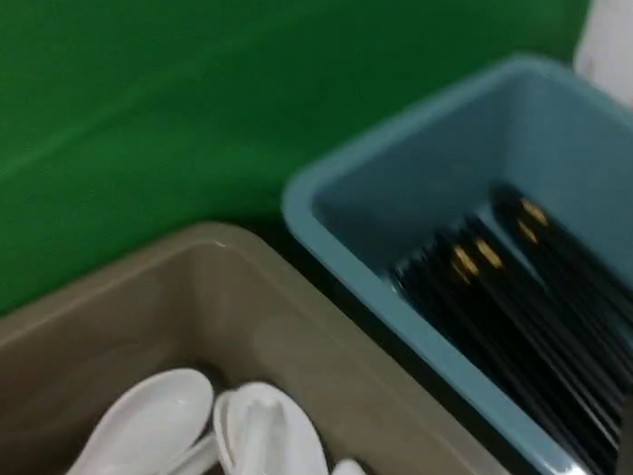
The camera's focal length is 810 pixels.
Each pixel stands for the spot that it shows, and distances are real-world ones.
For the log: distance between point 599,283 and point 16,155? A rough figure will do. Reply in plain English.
I get 34 cm.
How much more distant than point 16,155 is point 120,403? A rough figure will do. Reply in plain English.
by 7 cm
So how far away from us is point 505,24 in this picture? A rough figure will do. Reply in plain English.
It's roughly 49 cm from the lens.
